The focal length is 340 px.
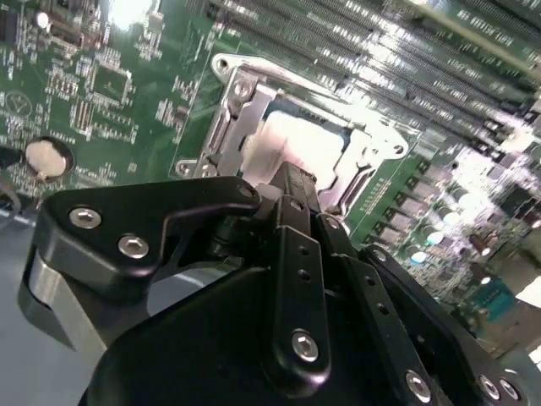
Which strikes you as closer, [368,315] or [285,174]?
[368,315]

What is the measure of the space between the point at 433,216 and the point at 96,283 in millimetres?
175

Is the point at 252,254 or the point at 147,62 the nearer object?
the point at 252,254

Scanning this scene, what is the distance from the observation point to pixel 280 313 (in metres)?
0.07

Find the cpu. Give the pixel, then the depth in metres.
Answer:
(284, 140), 0.160 metres

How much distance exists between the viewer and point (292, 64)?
5.89 inches

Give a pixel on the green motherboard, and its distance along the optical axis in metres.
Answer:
(101, 75), 0.156 metres

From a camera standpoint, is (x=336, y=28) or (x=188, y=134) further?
(x=188, y=134)

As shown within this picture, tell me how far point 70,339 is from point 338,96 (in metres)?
0.14

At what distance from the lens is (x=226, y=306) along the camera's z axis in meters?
0.07

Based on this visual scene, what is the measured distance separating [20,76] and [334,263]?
0.548ft

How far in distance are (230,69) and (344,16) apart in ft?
0.18

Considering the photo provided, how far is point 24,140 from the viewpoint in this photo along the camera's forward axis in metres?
0.17

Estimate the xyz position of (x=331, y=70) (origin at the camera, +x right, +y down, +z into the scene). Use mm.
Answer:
(28, -58, 150)

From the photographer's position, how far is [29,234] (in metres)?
0.18

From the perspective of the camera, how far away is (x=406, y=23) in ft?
0.46

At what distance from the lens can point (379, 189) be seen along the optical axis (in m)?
0.18

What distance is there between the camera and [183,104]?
0.16 metres

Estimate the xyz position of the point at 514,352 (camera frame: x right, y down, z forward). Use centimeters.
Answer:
(14.2, 8.8, 19.2)
